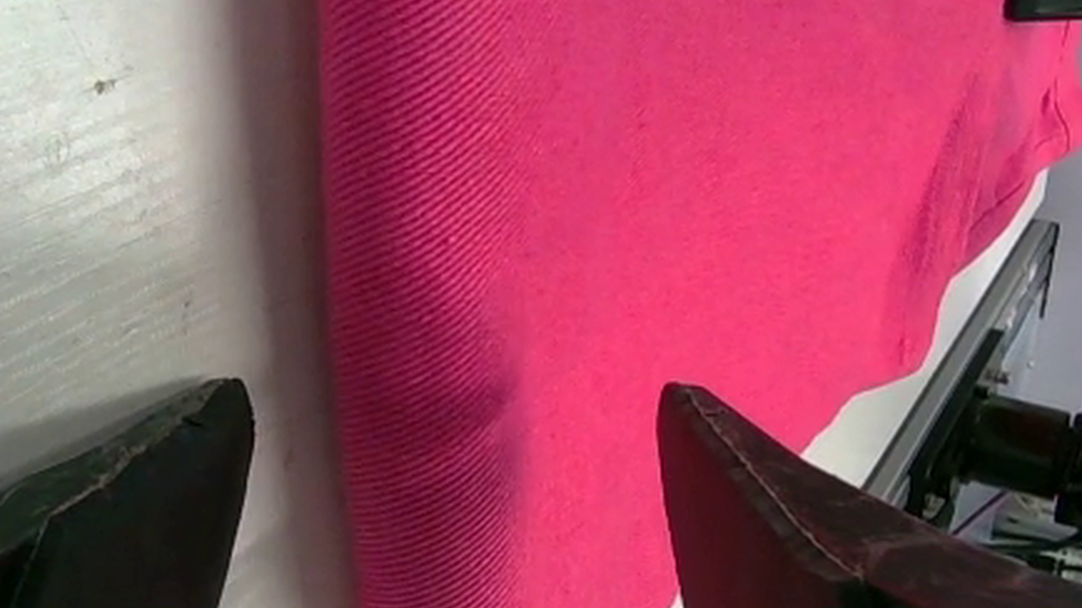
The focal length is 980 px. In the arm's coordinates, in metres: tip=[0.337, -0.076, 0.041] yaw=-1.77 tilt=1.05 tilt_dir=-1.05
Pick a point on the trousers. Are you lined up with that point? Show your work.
Trousers: at (649, 138)
Spot straight below the gripper: (447, 406)
Offset right in the image ≈ 0.074 m
Offset up in the image ≈ 0.033 m
Image right, in the arm's axes = (cos(yaw), sin(yaw)) = (cos(-1.77), sin(-1.77)) = (-0.198, -0.980)
Image up, in the arm's axes = (-sin(yaw), cos(yaw)) = (0.980, -0.198)
Move = offset right × image right + offset up × image up = 0.074 × (-0.198, -0.980) + 0.033 × (0.980, -0.198) = (0.018, -0.079) m
New position = tip + move = (0.337, -0.076) + (0.018, -0.079) = (0.355, -0.155) m
Distance to move = √(0.018² + (-0.079)²) = 0.081 m
Lined up (within 0.02 m)? 0.081 ≥ 0.02, so no
